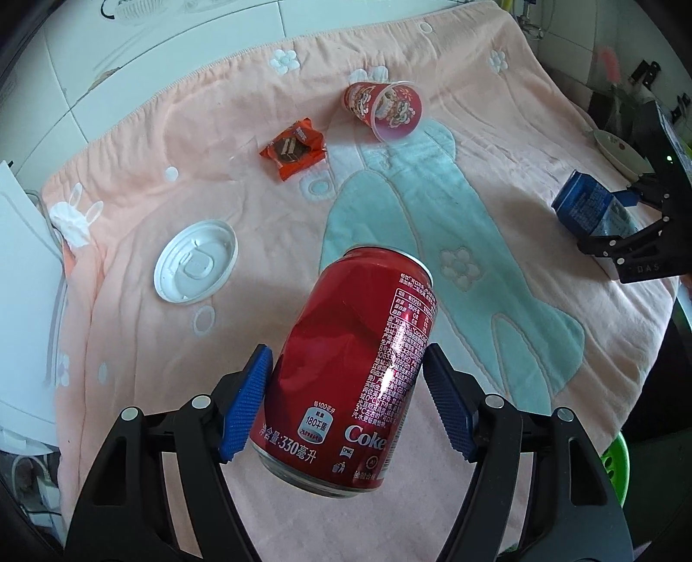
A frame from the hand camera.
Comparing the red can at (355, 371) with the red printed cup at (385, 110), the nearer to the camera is the red can.
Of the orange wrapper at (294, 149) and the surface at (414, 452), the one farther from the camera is the orange wrapper at (294, 149).
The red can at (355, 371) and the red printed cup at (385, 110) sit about 0.388m from each other.
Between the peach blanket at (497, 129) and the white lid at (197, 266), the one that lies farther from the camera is the peach blanket.
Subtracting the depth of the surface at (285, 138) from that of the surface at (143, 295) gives -0.075m.
